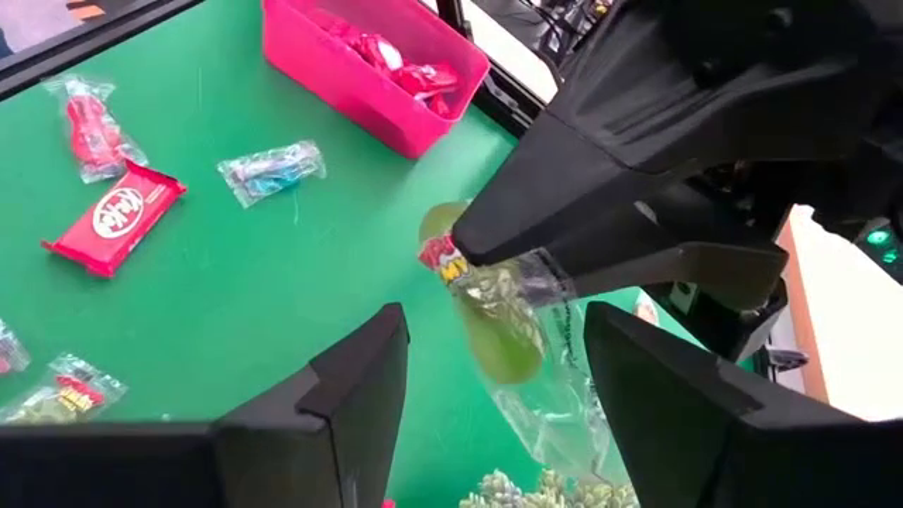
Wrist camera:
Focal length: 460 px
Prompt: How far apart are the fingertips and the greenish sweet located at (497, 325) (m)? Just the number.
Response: 0.016

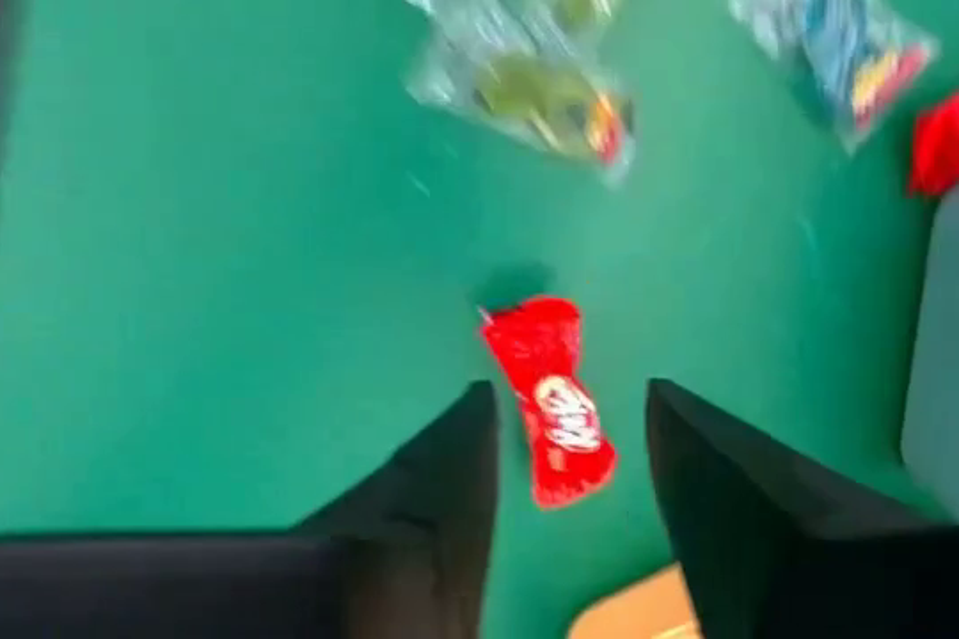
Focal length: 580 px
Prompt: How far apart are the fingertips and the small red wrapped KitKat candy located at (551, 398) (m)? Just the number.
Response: 0.076

